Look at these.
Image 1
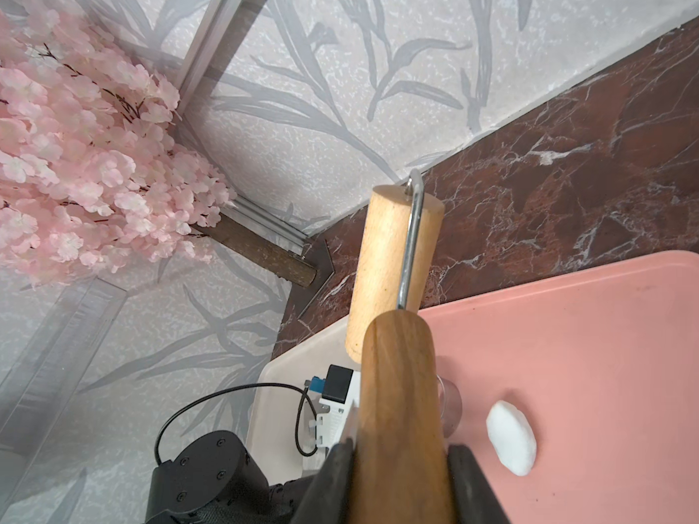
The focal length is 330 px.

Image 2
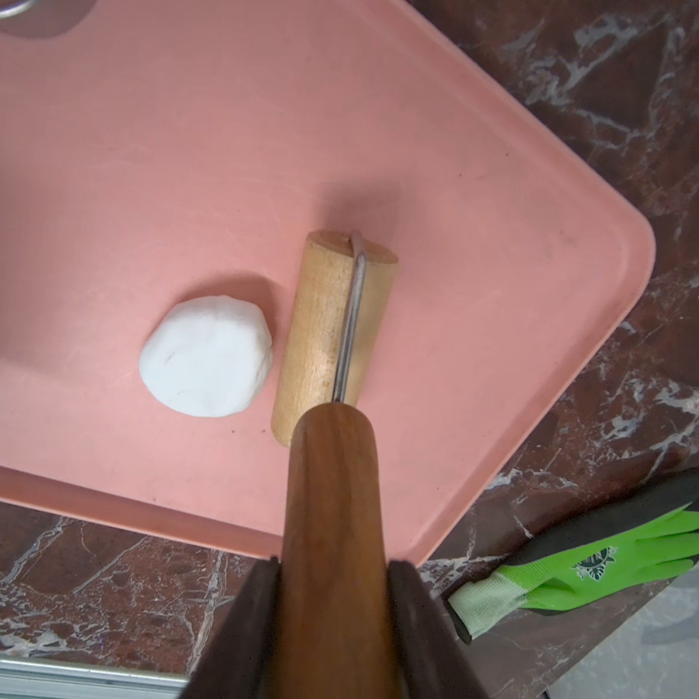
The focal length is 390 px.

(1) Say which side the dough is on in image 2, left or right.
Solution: left
